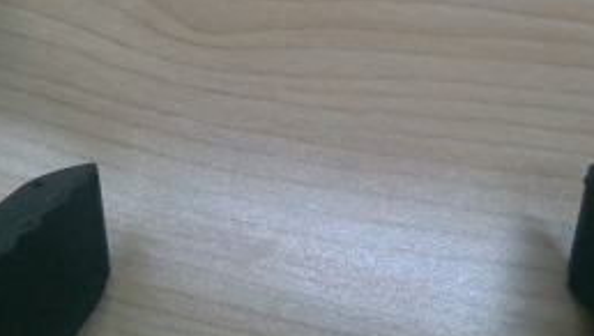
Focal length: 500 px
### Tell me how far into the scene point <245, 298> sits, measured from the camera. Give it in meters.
The camera is 0.10 meters from point <245, 298>.

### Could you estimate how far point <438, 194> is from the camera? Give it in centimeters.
11 centimeters from the camera.

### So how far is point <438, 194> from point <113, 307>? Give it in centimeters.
Looks like 7 centimeters.

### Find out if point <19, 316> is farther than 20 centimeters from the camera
No.

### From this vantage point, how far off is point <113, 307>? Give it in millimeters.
Maybe 97 millimeters.

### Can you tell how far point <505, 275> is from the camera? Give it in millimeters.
The depth is 101 millimeters.

